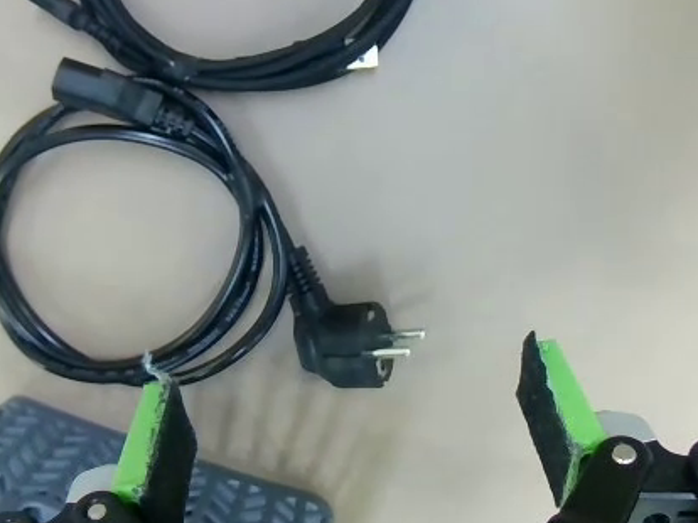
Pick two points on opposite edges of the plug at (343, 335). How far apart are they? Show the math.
Physical span ≈ 5.3 cm
Edge pixels: (290, 299), (391, 368)
Span in pixels = √((391 - 290)² + (368 - 299)²) = 122 px
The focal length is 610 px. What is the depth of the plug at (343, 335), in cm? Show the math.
Depth = focal length × physical span / span in pixels = 610 × 5.3 / 122 = 26.5 cm
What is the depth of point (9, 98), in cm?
25.6
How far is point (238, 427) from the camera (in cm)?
29.3
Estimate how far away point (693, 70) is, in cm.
23.8
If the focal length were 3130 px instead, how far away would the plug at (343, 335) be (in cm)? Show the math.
Depth = focal length × physical span / span in pixels = 3130 × 5.3 / 122 = 136.0 cm
